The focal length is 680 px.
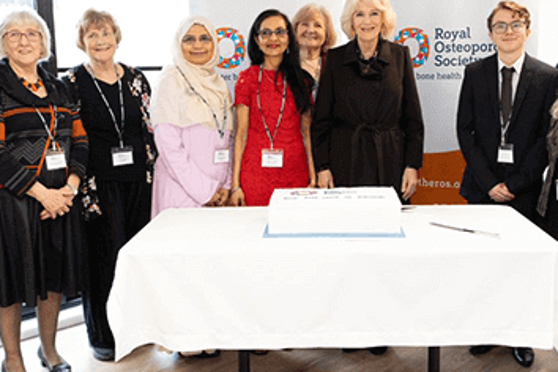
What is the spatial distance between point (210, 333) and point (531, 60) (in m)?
1.91

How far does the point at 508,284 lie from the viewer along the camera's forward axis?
2138 mm

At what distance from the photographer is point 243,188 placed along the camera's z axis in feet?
10.7

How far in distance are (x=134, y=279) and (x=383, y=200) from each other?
0.86 metres

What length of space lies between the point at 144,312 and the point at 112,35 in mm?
1494

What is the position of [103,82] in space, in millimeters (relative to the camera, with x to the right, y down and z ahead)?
(-819, -483, 3183)

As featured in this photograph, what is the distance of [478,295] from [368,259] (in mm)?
374

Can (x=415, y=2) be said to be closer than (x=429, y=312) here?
No

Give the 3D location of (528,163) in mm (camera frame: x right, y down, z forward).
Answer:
(1100, -101, 2944)

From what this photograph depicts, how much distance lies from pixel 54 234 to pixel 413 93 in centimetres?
176

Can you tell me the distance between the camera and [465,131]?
320 centimetres

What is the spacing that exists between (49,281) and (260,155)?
1.09 meters

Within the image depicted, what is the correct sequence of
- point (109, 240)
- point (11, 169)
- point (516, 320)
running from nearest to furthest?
point (516, 320) → point (11, 169) → point (109, 240)

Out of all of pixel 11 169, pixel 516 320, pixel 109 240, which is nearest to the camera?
pixel 516 320

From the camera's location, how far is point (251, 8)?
3.74 m

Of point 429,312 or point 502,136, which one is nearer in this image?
point 429,312

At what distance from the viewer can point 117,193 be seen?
10.6ft

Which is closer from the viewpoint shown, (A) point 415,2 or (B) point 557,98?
(B) point 557,98

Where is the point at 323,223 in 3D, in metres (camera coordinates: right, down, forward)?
(0.15, 0.12, 2.28)

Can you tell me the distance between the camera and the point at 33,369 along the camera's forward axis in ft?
10.9

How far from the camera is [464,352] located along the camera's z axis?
3.32m

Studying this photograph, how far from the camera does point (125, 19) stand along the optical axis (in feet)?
15.0

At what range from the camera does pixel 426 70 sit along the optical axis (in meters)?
3.80
